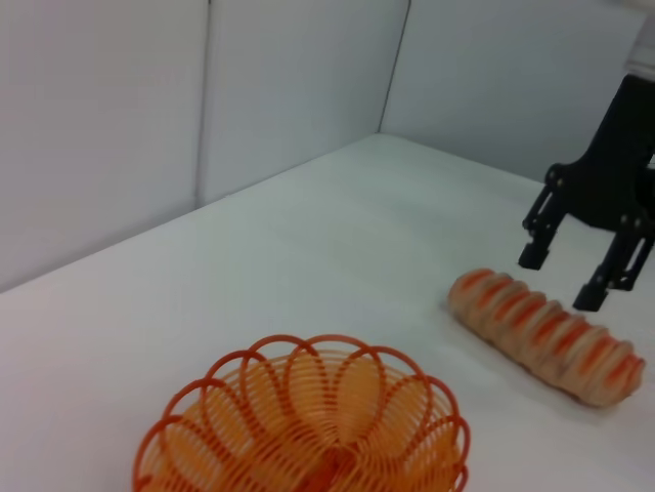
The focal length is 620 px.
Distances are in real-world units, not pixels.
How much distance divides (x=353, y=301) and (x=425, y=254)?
0.396ft

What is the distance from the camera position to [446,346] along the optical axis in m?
0.443

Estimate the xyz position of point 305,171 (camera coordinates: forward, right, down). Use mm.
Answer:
(692, -17, -86)

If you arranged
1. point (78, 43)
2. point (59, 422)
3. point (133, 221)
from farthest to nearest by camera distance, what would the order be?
point (133, 221) > point (78, 43) > point (59, 422)

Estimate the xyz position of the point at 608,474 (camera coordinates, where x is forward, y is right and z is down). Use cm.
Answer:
(36.0, 16.5, 12.9)

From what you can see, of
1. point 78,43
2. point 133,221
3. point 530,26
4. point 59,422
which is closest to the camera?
point 59,422

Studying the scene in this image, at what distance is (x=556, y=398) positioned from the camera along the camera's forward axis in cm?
41.4

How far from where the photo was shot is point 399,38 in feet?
2.692

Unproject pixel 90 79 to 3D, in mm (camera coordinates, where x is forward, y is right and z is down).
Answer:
(404, -148, -109)

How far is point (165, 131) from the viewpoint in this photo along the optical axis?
486 millimetres

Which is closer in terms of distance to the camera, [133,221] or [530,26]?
[133,221]

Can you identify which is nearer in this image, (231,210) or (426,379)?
(426,379)

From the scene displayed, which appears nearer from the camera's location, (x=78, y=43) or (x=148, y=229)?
(x=78, y=43)

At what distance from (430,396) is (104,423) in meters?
0.170

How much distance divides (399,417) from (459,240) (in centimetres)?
30.1

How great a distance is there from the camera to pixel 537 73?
2.541 feet

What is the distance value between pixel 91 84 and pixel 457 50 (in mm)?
538

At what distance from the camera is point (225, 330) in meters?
0.412

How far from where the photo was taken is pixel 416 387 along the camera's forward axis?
341mm

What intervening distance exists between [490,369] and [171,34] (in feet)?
1.070

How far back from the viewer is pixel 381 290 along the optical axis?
0.494 metres

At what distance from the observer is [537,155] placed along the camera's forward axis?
0.810 meters

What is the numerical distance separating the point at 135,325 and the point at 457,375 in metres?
0.213
